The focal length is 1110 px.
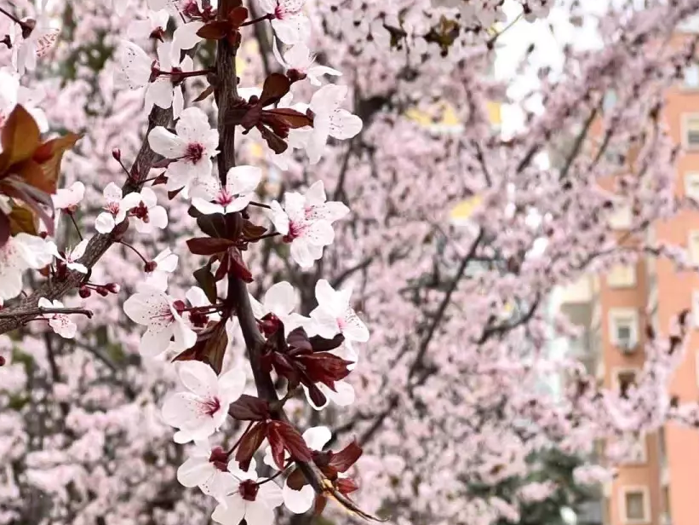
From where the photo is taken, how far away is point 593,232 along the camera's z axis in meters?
7.73

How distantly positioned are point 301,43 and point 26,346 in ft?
18.6

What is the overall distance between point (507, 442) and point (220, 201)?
7.76 meters

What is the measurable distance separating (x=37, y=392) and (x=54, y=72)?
3399 mm

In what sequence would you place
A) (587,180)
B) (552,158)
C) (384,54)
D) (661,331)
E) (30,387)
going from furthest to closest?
(661,331)
(552,158)
(587,180)
(30,387)
(384,54)

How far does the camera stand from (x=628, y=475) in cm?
3136

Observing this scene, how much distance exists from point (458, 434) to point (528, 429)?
1.28 metres

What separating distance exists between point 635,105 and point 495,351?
198 cm

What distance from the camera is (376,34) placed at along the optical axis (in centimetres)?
321

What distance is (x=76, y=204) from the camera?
1.54 m

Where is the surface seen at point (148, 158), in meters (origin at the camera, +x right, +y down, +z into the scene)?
(-0.26, -0.14, 1.47)

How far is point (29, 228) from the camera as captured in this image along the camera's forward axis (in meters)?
0.97

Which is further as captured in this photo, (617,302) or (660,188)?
(617,302)

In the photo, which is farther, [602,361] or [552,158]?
[602,361]

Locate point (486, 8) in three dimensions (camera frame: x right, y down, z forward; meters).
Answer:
(0.32, -0.60, 2.63)

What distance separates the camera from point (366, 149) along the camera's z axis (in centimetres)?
764

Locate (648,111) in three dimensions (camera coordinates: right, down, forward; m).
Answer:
(2.05, -1.04, 7.62)

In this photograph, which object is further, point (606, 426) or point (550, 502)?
point (550, 502)

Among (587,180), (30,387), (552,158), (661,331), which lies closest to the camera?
(30,387)

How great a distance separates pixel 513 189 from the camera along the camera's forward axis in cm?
720

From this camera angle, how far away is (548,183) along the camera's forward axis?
719cm

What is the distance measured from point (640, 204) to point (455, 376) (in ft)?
6.66

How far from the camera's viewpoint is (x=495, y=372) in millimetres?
7852
